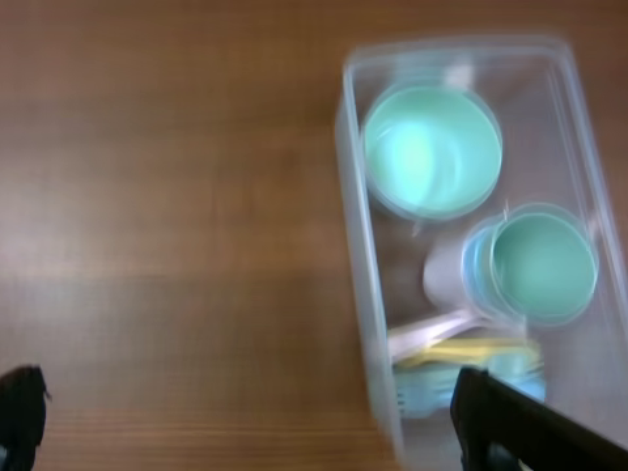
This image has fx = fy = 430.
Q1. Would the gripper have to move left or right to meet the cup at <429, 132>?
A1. right

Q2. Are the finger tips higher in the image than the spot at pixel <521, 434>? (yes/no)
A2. yes

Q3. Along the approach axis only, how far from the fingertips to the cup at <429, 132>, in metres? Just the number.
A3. 0.342

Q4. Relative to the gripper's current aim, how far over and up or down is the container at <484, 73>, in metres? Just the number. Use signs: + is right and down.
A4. [+0.212, -0.036]

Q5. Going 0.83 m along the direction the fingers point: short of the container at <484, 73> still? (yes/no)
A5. no

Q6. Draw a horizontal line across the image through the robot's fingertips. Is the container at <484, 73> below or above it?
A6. above

